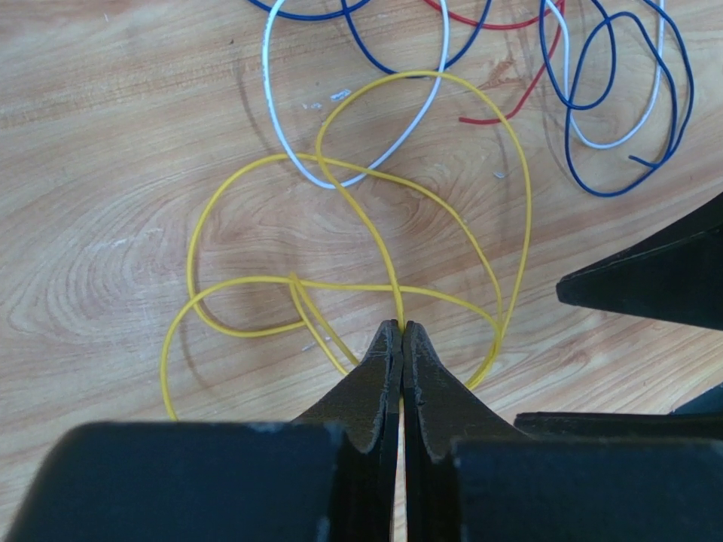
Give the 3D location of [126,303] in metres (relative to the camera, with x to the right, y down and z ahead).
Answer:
(-0.087, 0.012, 0.189)

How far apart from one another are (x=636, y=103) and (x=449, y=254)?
0.13m

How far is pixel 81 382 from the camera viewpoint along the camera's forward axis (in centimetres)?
18.8

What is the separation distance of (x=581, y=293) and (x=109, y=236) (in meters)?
0.19

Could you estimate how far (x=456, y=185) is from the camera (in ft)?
0.71

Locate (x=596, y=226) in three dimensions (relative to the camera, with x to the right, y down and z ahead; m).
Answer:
(0.120, -0.023, 0.239)

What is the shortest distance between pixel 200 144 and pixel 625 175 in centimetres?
20.2

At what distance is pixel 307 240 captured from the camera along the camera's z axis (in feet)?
0.67

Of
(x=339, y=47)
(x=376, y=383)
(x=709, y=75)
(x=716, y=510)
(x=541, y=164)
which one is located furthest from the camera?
(x=709, y=75)

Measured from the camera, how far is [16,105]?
0.573ft

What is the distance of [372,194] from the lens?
0.21m

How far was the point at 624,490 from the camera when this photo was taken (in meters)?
0.03

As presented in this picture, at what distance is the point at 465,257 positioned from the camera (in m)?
0.22

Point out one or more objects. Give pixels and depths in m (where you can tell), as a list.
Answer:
- wood table (51, 135): 0.178 m
- white cable (266, 80)

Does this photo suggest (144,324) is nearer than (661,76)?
Yes

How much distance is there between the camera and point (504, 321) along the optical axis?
0.756 feet

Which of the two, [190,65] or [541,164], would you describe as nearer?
[190,65]

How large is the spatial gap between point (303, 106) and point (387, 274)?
77mm
